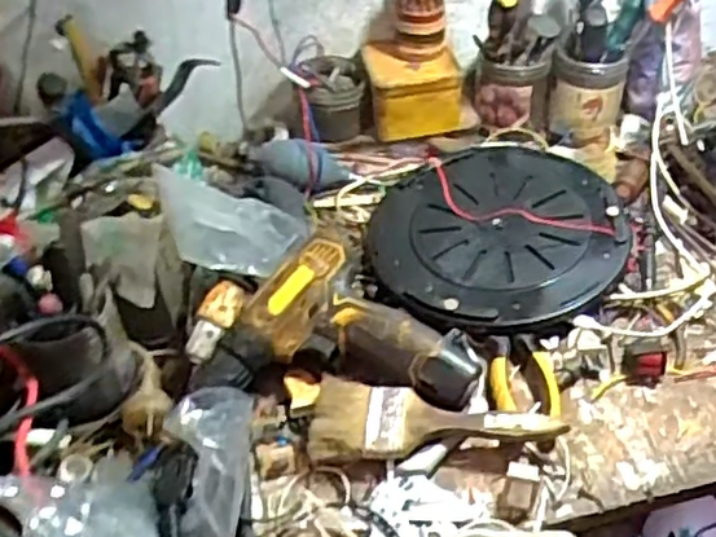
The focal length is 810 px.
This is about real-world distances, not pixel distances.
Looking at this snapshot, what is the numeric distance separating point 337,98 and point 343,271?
1.039ft

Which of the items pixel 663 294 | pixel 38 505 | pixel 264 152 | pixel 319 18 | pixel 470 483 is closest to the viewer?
pixel 38 505

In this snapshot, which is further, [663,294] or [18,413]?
[663,294]

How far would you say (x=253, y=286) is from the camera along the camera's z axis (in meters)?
0.741

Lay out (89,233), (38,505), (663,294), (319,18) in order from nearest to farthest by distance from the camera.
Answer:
(38,505)
(89,233)
(663,294)
(319,18)

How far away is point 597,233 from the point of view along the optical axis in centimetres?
75.8

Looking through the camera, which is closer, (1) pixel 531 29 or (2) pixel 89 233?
(2) pixel 89 233

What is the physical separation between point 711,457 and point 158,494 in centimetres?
43.2

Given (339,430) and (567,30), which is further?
(567,30)

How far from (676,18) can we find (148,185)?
23.90 inches

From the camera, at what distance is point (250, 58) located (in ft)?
3.036

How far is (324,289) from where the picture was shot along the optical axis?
2.229 feet

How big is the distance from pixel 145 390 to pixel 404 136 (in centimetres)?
44.3

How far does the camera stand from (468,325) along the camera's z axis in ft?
2.319

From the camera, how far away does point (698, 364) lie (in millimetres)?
688

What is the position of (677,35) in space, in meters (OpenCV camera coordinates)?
(0.373, -0.271, 0.929)

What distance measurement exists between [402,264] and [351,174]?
19.4 centimetres

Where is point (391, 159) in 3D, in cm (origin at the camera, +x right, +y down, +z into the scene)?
(4.1, -12.7, 96.0)

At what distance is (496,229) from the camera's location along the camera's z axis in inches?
30.68

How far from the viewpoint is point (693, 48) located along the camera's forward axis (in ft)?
3.184

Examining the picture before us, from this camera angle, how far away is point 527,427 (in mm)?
601

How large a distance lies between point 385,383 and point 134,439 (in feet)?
0.696

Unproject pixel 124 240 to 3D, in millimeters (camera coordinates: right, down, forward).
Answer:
(-185, -21, 670)
